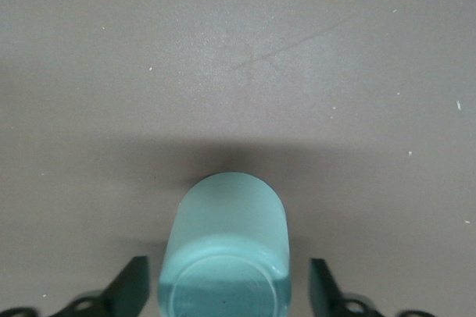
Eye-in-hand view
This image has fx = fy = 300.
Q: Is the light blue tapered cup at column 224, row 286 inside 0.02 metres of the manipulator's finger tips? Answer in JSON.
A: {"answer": false}
